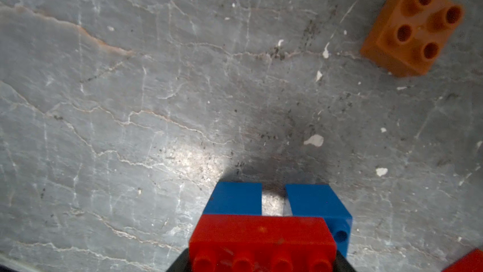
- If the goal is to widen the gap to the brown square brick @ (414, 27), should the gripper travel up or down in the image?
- down
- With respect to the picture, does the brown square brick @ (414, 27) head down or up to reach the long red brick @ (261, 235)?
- down
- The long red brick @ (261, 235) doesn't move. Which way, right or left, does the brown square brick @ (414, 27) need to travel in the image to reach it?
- left
